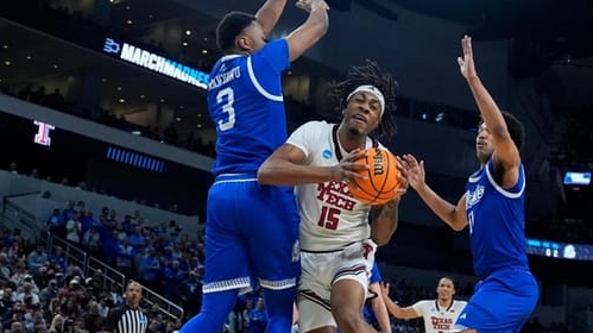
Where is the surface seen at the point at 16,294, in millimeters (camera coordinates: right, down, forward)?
(-5465, 2492, 18271)

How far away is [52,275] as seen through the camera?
20.4m

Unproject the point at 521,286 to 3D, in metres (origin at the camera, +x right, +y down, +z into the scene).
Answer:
(1.72, 0.91, 7.08)

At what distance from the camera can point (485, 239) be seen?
283 inches

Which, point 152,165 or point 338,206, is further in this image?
point 152,165

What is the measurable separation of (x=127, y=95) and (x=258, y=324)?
19543 millimetres

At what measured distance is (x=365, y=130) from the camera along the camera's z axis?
627 cm

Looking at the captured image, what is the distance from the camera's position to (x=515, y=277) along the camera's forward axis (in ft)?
23.3

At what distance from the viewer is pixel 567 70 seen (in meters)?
49.0

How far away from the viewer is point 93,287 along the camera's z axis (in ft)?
68.6

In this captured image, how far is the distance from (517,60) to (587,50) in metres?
3.38

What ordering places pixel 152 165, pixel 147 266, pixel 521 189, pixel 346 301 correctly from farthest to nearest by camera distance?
pixel 152 165
pixel 147 266
pixel 521 189
pixel 346 301

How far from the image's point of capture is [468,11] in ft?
146

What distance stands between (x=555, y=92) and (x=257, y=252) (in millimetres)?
46223

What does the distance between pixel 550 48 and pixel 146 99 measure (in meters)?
19.1

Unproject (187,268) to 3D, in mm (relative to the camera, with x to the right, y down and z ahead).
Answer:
(-3096, 2880, 26441)

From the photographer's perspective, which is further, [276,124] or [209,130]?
[209,130]

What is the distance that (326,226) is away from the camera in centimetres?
621

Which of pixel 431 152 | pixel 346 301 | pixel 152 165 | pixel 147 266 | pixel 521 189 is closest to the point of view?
pixel 346 301

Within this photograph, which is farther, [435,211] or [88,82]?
[88,82]

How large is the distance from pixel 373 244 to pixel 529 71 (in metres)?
40.7

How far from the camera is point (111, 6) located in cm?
3664

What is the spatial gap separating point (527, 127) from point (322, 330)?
42.2 m
